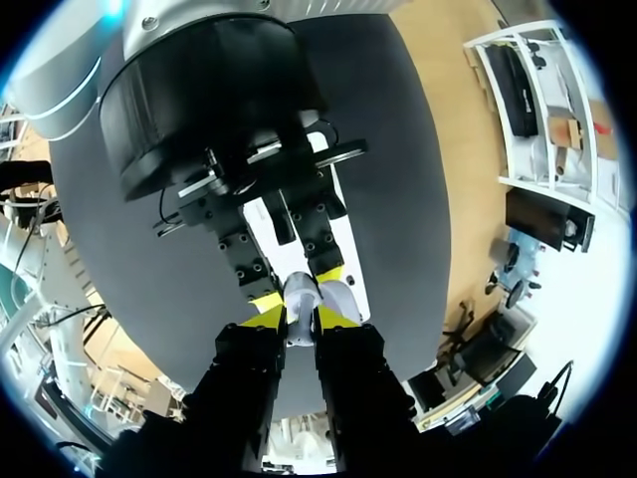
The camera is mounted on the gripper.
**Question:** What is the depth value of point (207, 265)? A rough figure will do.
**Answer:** 263mm.

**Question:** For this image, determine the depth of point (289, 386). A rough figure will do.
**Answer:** 386mm.

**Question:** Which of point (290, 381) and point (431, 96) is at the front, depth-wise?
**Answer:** Point (290, 381).

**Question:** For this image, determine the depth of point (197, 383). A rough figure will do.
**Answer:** 355mm.

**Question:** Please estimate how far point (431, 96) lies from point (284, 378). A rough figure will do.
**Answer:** 1516mm.

